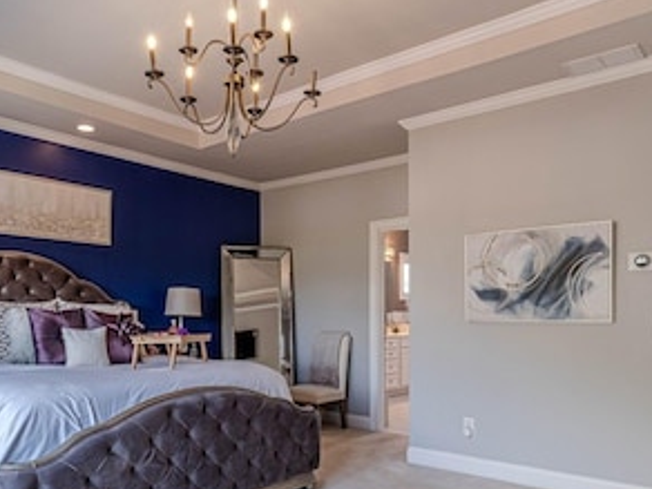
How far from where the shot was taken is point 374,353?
19.9 ft

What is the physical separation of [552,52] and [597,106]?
611 millimetres

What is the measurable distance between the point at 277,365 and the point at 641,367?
11.9 ft

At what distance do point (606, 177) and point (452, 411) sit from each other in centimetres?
189

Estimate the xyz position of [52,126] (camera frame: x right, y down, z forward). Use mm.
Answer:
(-2196, -917, 4768)

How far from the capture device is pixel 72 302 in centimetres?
478

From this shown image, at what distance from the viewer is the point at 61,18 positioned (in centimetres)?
344

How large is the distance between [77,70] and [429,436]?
367cm

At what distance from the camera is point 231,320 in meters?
6.36

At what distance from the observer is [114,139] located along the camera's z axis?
5.16 m

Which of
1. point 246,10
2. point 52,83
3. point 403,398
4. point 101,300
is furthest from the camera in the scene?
point 403,398

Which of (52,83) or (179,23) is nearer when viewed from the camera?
(179,23)

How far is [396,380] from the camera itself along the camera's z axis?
303 inches

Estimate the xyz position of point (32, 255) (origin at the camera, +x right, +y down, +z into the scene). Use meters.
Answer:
(-2.37, 0.10, 4.66)

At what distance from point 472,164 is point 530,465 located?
2159mm

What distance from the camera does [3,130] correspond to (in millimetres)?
4655

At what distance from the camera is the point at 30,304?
14.1ft

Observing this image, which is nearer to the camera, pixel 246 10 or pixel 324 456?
pixel 246 10

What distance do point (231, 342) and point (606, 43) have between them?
424 centimetres

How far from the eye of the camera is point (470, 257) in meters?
4.52

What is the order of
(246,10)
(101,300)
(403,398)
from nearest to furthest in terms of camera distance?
(246,10), (101,300), (403,398)

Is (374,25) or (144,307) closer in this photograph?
(374,25)

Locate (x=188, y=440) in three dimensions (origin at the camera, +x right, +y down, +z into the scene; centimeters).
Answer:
(-73, 104, 302)
